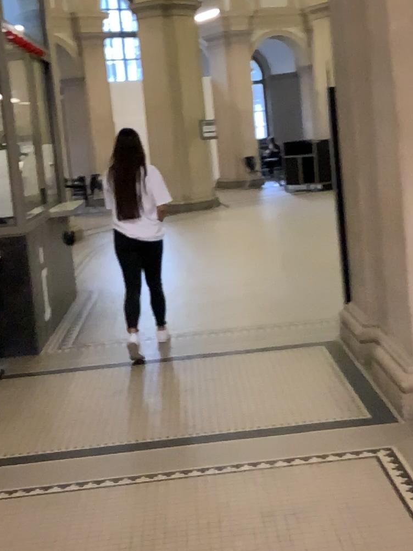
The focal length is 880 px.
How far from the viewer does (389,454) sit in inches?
161

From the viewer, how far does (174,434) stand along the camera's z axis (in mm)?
4605

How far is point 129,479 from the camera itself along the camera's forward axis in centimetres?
412

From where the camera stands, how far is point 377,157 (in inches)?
185
